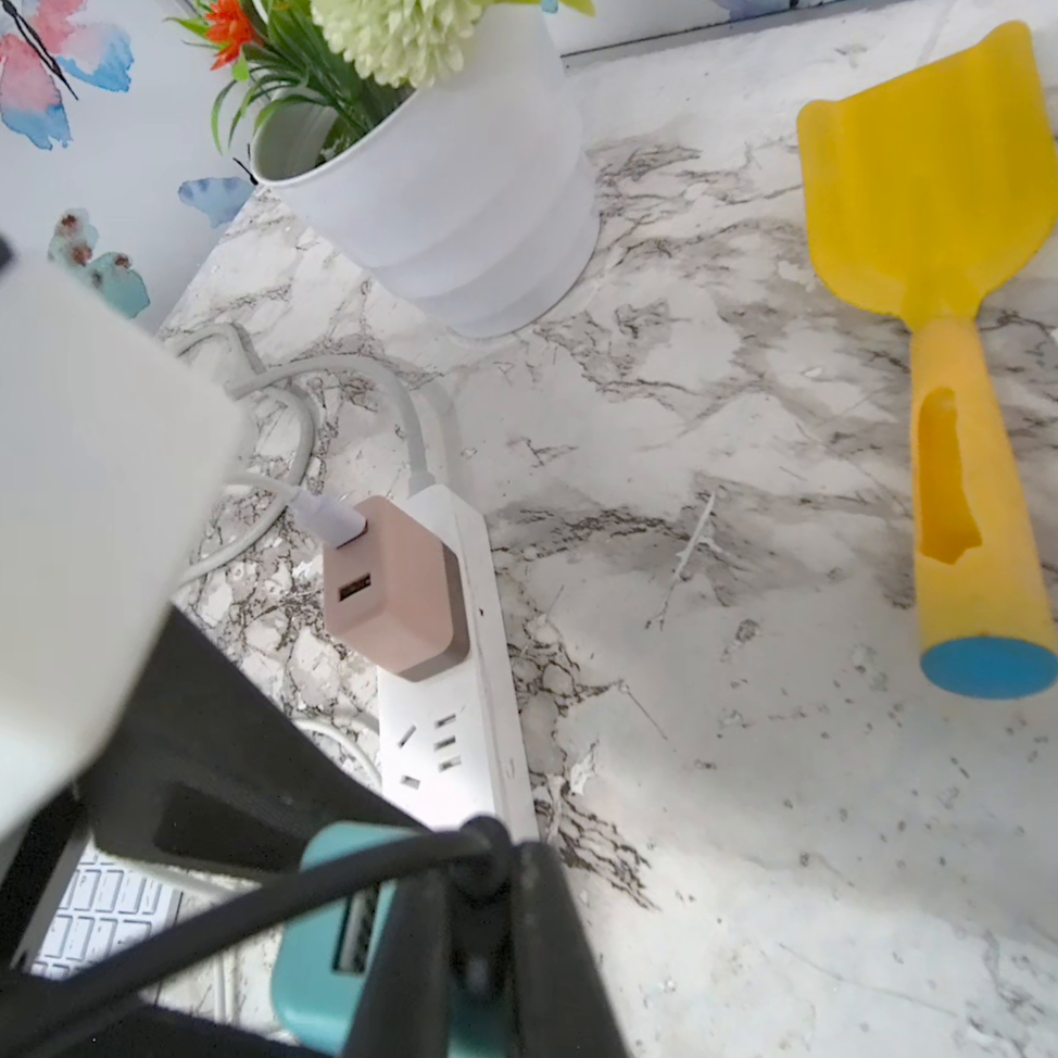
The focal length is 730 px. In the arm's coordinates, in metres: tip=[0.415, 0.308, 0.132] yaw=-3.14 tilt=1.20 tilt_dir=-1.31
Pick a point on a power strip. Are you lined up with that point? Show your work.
Power strip: pixel (450, 719)
Spot straight below the gripper: (745, 985)
Offset right in the picture: about -0.070 m
Offset up in the picture: about 0.067 m
Picture right, in the arm's axes = (cos(yaw), sin(yaw)) = (cos(-3.14), sin(-3.14)) = (-1.000, -0.002)
Picture up, in the arm's axes = (-sin(yaw), cos(yaw)) = (0.002, -1.000)
Move = offset right * picture right + offset up * picture up = -0.070 * (-1.000, -0.002) + 0.067 * (0.002, -1.000) = (0.070, -0.067) m
Target = tip + move = (0.415, 0.308) + (0.070, -0.067) = (0.485, 0.241) m
Length of the move = sqrt(0.070^2 + (-0.067)^2) = 0.097 m
Lined up (within 0.02 m)? 0.097 >= 0.02, so no
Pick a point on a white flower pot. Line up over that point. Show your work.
White flower pot: pixel (457, 203)
Spot straight below the gripper: (745, 985)
Offset right in the picture: about -0.031 m
Offset up in the picture: about 0.224 m
Picture right, in the arm's axes = (cos(yaw), sin(yaw)) = (cos(-3.14), sin(-3.14)) = (-1.000, -0.002)
Picture up, in the arm's axes = (-sin(yaw), cos(yaw)) = (0.002, -1.000)
Move = offset right * picture right + offset up * picture up = -0.031 * (-1.000, -0.002) + 0.224 * (0.002, -1.000) = (0.031, -0.224) m
Target = tip + move = (0.415, 0.308) + (0.031, -0.224) = (0.446, 0.084) m
Length of the move = sqrt(0.031^2 + (-0.224)^2) = 0.226 m
Lined up before moving (within 0.02 m)? 0.226 >= 0.02, so no
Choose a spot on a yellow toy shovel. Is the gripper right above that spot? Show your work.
Yellow toy shovel: pixel (928, 159)
Spot straight below the gripper: (745, 985)
Offset right in the picture: about 0.114 m
Offset up in the picture: about 0.209 m
Picture right, in the arm's axes = (cos(yaw), sin(yaw)) = (cos(-3.14), sin(-3.14)) = (-1.000, -0.002)
Picture up, in the arm's axes = (-sin(yaw), cos(yaw)) = (0.002, -1.000)
Move = offset right * picture right + offset up * picture up = 0.114 * (-1.000, -0.002) + 0.209 * (0.002, -1.000) = (-0.114, -0.209) m
Target = tip + move = (0.415, 0.308) + (-0.114, -0.209) = (0.301, 0.099) m
Length of the move = sqrt((-0.114)^2 + (-0.209)^2) = 0.238 m
Lined up (within 0.02 m)? 0.238 >= 0.02, so no
